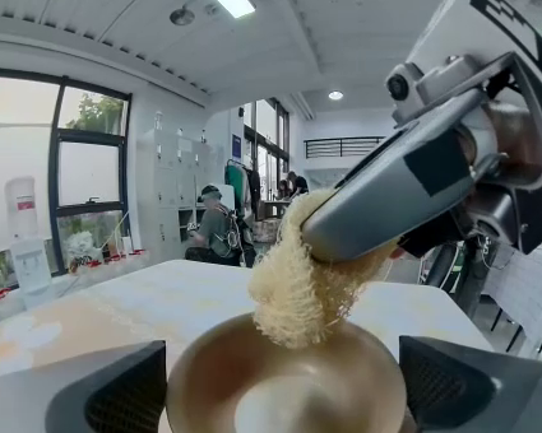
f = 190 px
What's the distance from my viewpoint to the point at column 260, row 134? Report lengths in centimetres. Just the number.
515.9
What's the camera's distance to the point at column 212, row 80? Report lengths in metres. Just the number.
2.764
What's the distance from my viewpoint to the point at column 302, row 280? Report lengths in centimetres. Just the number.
9.6
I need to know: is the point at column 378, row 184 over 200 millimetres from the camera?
no
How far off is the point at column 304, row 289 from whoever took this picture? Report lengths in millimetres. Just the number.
96
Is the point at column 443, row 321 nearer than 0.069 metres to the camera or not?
no
